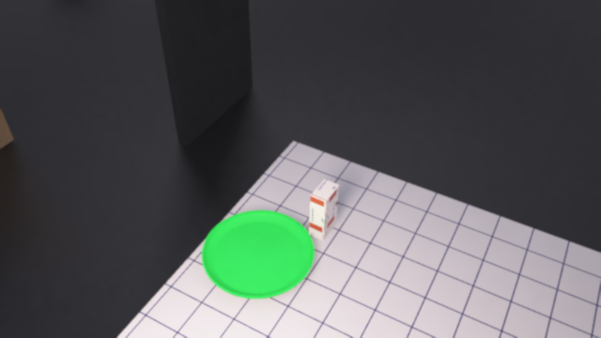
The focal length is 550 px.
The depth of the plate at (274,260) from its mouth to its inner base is 0.5 inches.
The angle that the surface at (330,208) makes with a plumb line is 0°.
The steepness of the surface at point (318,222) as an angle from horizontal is 90°.
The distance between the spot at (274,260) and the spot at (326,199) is 5.3 inches.
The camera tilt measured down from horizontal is 42°.
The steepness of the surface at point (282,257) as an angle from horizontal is 0°.
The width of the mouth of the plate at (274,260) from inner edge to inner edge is 7.0 inches.
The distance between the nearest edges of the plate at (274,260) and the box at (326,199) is 0.2 inches.
